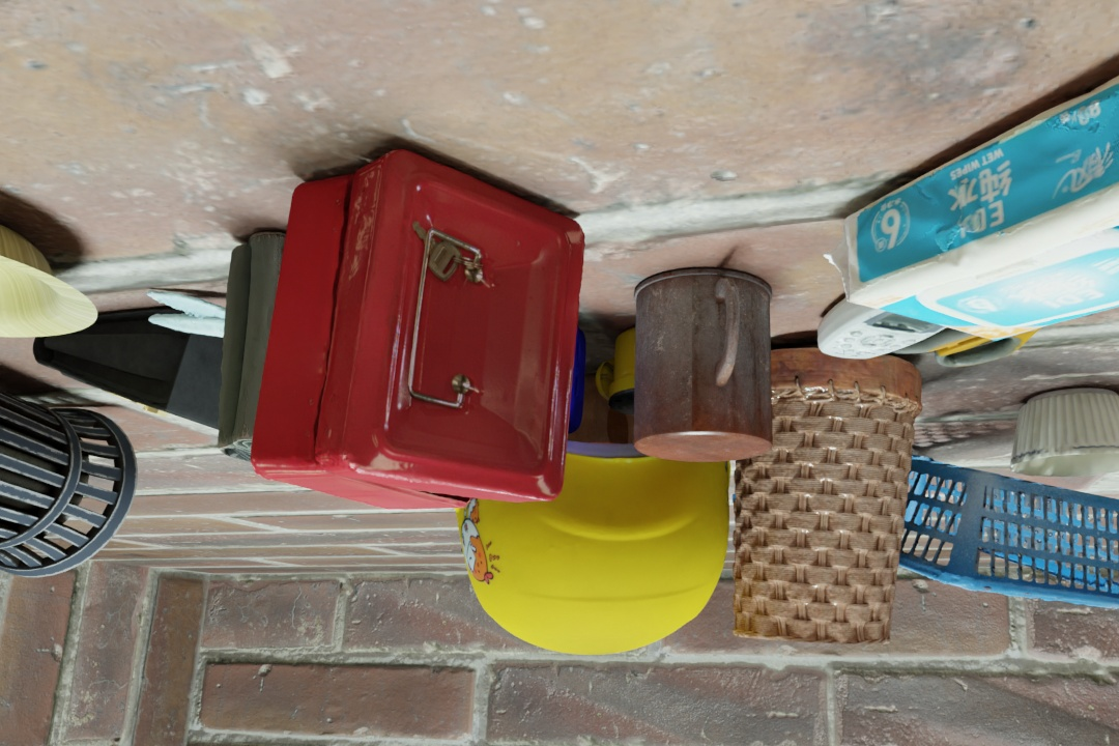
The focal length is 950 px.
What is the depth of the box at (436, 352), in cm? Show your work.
Endpoints: (407, 150), (407, 508)
Physical size ≈ 18.4 cm
Apparent size = 508 - 150 = 358 px
Distance = focal length · physical size / apparent size = 950 · 18.4 / 358 = 48.8 cm
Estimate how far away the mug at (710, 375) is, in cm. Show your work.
Endpoints: (703, 266), (702, 462)
Physical size ≈ 12.1 cm
Apparent size = √((703 - 702)² + (462 - 266)²) = 196 px
Distance = focal length · physical size / apparent size = 950 · 12.1 / 196 = 58.6 cm
